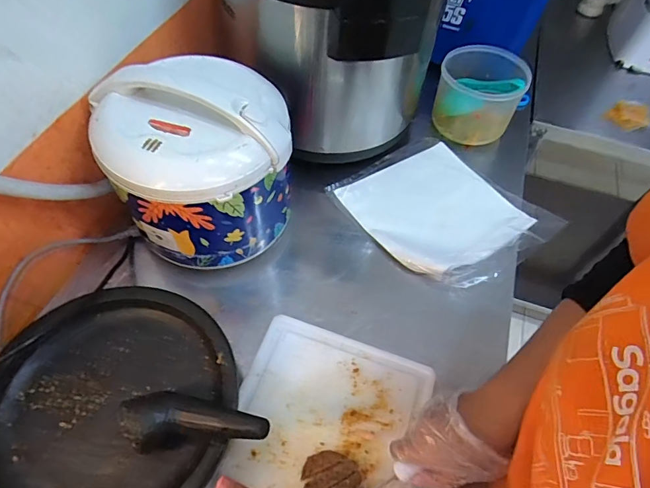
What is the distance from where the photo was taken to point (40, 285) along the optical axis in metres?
0.58

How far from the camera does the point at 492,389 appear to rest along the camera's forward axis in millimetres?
407

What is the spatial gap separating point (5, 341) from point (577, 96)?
1.24 metres

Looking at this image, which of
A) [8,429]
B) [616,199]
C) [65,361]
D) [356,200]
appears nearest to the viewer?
[8,429]

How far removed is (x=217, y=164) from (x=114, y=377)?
11.71 inches

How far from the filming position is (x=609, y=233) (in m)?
1.61

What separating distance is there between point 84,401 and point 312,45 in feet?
1.82

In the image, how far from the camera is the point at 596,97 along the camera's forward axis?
0.98 metres

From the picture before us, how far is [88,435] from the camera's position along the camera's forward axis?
1.561 feet

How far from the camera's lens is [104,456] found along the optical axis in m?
0.47

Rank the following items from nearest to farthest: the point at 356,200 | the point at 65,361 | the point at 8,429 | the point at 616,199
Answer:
the point at 8,429 → the point at 65,361 → the point at 356,200 → the point at 616,199

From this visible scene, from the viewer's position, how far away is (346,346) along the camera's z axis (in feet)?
1.90

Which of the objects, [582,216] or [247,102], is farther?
[582,216]

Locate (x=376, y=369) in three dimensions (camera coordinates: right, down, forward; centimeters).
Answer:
(7.1, 17.4, 56.1)

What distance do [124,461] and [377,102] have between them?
2.120ft

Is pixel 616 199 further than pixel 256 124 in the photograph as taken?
Yes

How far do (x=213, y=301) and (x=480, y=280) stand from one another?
42.0cm

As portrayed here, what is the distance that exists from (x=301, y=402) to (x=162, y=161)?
13.70 inches

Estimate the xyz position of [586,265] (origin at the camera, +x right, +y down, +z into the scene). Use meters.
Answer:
(1.082, 0.089, 1.675)

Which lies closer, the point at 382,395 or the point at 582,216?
the point at 382,395

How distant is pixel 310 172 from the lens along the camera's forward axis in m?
0.76

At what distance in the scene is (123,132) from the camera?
48.9 cm

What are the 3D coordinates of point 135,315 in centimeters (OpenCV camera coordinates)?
(-24.9, 9.4, 53.9)
